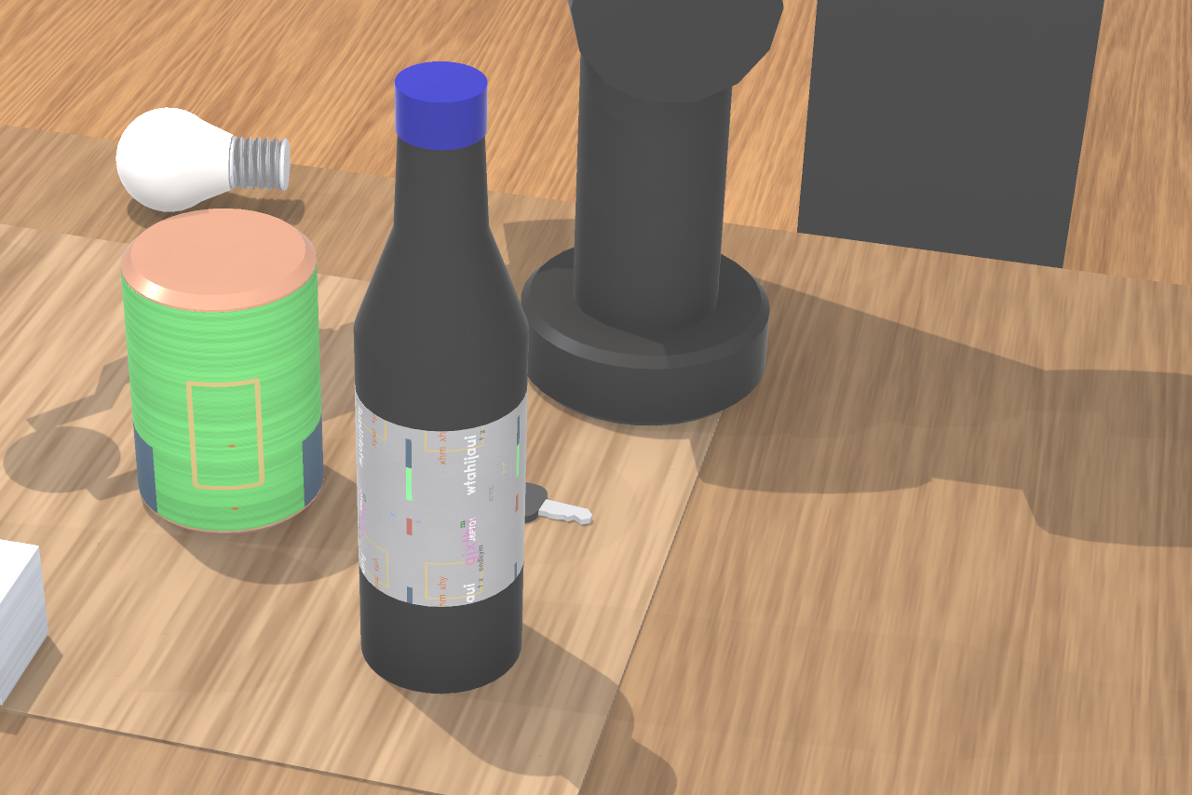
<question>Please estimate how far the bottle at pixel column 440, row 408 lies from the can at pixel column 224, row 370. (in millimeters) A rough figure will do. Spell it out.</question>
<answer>one hundred thirty-two millimetres</answer>
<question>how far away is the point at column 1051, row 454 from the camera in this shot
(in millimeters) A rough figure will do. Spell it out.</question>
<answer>one thousand sixty millimetres</answer>
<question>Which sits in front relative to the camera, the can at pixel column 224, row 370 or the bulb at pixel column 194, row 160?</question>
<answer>the can</answer>
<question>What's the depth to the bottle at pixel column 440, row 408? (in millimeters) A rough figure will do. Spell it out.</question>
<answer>eight hundred forty-seven millimetres</answer>
